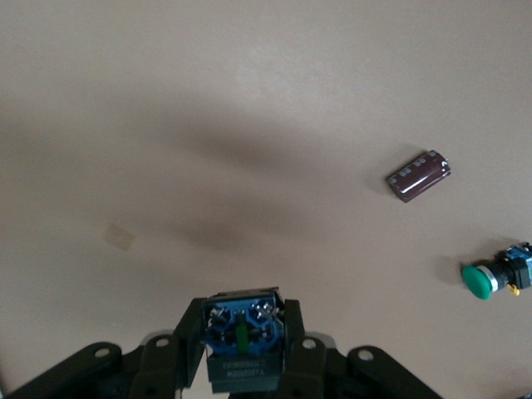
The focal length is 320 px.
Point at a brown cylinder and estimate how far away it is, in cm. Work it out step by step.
Pixel: (417, 175)
Opposite edges: (410, 162), (427, 188)
Span in the image = √((427 - 410)² + (188 - 162)²) = 31 px
True span ≈ 3.0 cm
Distance from the camera = focal length × true span / span in the image = 320 × 3.0 / 31 = 31.0 cm
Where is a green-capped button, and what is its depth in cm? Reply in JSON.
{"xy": [497, 273], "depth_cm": 33.8}
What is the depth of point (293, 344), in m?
0.12
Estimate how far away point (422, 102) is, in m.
0.31
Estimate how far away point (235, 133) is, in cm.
31.9
